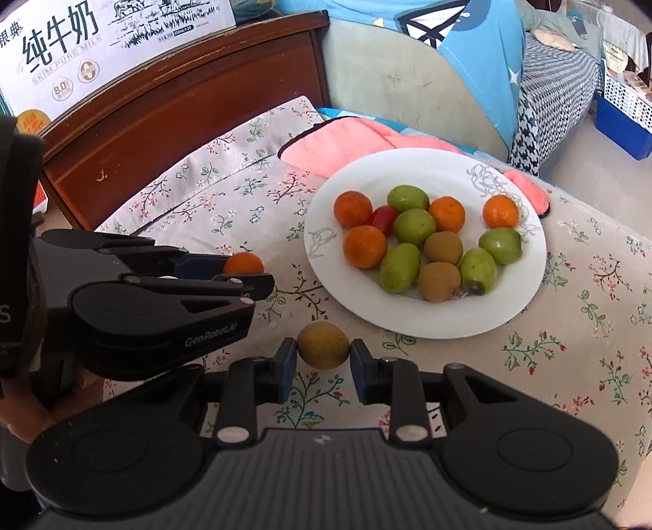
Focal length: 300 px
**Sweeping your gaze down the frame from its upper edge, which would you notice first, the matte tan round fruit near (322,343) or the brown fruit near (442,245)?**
the brown fruit

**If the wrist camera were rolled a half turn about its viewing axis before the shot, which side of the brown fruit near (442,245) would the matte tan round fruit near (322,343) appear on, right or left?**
right

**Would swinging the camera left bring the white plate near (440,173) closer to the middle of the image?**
no

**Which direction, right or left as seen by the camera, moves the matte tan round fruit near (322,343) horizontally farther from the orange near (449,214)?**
left

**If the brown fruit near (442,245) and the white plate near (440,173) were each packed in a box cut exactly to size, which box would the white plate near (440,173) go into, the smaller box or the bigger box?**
the bigger box

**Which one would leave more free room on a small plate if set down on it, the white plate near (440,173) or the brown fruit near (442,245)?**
the brown fruit

